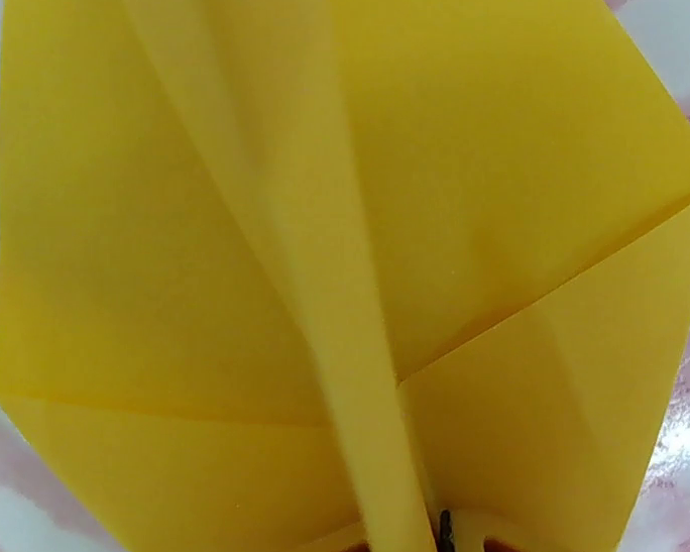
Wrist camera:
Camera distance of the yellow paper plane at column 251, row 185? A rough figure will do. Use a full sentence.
Measured from the camera, the yellow paper plane at column 251, row 185 is 9 centimeters away.
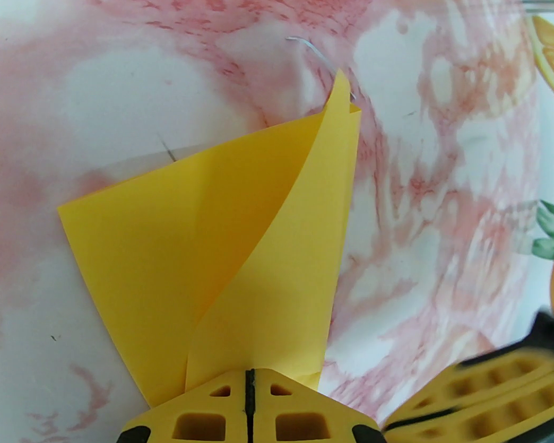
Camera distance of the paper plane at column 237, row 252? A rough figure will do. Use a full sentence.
Measured from the camera, the paper plane at column 237, row 252 is 8 centimeters away.
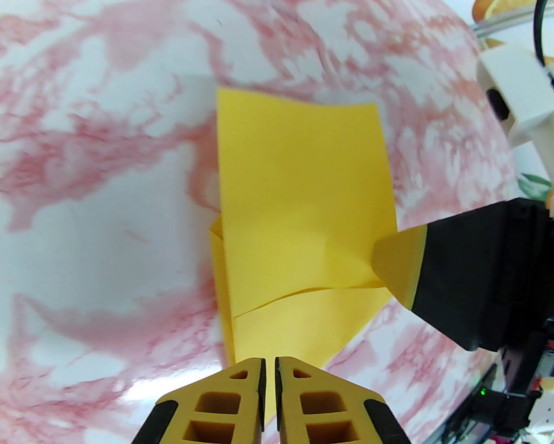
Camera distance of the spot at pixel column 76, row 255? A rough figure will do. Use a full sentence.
Measured from the camera, the spot at pixel column 76, row 255 is 11 centimeters away.
